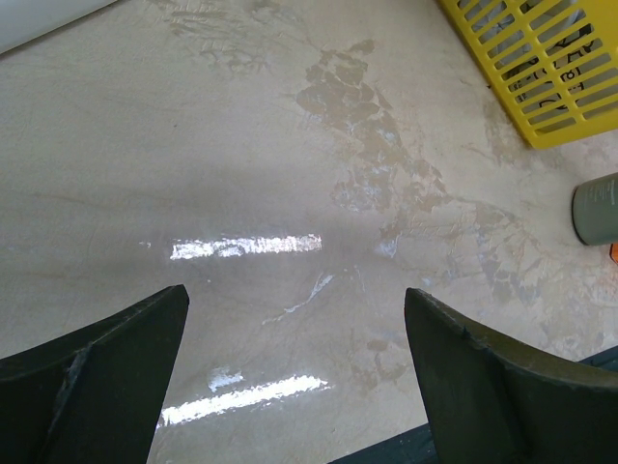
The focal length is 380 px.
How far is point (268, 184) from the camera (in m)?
0.272
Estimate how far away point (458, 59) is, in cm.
40.6
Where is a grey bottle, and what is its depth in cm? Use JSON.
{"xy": [595, 197], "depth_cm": 42.4}
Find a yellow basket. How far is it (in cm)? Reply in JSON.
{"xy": [546, 53], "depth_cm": 36.2}
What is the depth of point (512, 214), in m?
0.393
